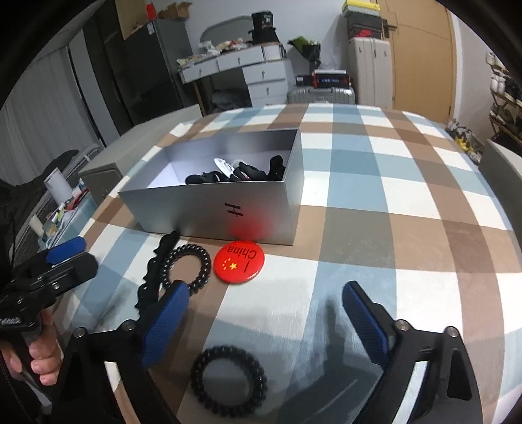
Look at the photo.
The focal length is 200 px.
Is the red badge less broad than 20 mm? Answer yes or no.
No
Relative to the red badge at (238, 262), how far left/right, up/down and forward/back is the grey box at (256, 211), using the camera's directions?
Right by 15 mm, then up by 40 mm, then back by 11 mm
